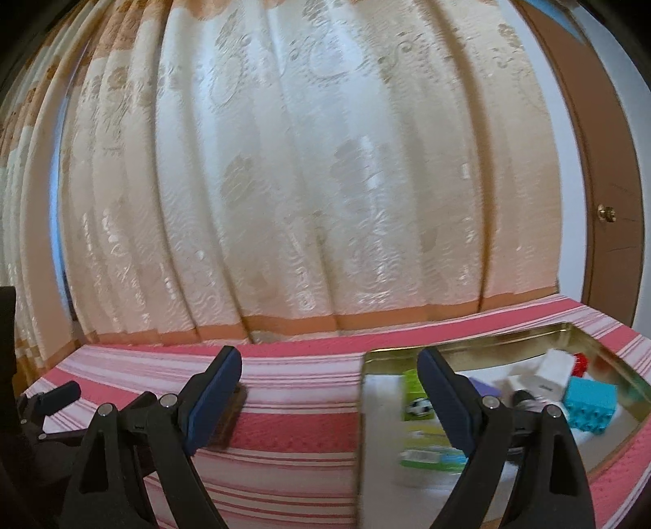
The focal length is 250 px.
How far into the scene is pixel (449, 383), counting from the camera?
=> Approximately 0.070 metres.
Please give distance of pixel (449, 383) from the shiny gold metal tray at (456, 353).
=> Approximately 0.207 metres.
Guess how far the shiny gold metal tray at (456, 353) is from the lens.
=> Approximately 0.244 metres.
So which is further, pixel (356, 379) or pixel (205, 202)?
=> Pixel (205, 202).
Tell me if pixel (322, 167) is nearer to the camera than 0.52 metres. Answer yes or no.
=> Yes.
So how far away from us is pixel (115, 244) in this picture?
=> Approximately 0.346 metres.
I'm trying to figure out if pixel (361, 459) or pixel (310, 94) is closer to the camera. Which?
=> Pixel (361, 459).
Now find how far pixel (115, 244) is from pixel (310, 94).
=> Approximately 0.442 metres.
